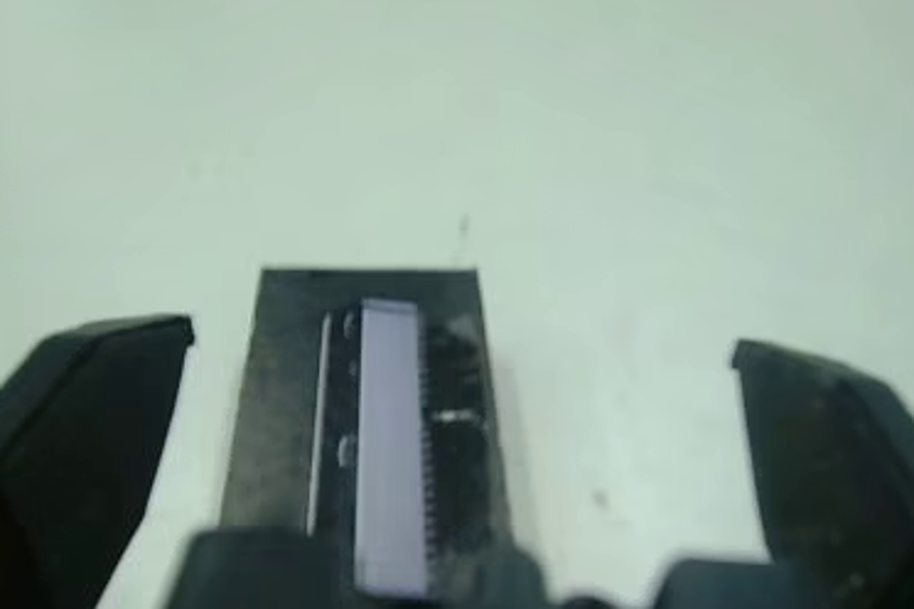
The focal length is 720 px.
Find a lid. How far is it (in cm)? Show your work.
Position in the image: (369, 411)
Endpoints: (235, 439), (500, 442)
Size in pixels = sqrt((500 - 235)**2 + (442 - 439)**2) = 265 px
True size ~ 5.1 cm
Depth = focal length * true size / size in pixels = 720 * 5.1 / 265 = 13.9 cm
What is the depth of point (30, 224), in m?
0.212
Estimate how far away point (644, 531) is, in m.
0.158
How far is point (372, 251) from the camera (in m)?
0.212
